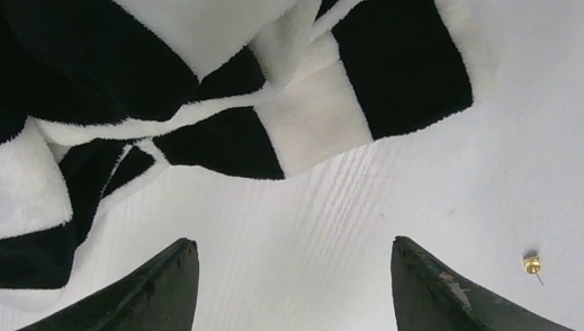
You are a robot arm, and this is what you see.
Q1. Of the point at (200, 251) and the point at (338, 48), which sits deeper in the scene?
A1. the point at (200, 251)

Q2. For this image, determine the depth of the point at (541, 100).
A2. 26.8cm

Q3. Camera-to-point at (56, 105) range?
A3. 18.2cm

Q4. Depth reading at the point at (477, 157)?
A4. 28.1cm

Q5. Check whether the distance from the camera to the point at (362, 72) exceeds 40cm. Reply YES or NO.
A5. NO

Q6. Quick one: depth of the point at (550, 80)?
A6. 26.3cm

Q7. Measure the straight-line distance from the point at (477, 157) to the point at (338, 48).
A7. 10.7cm

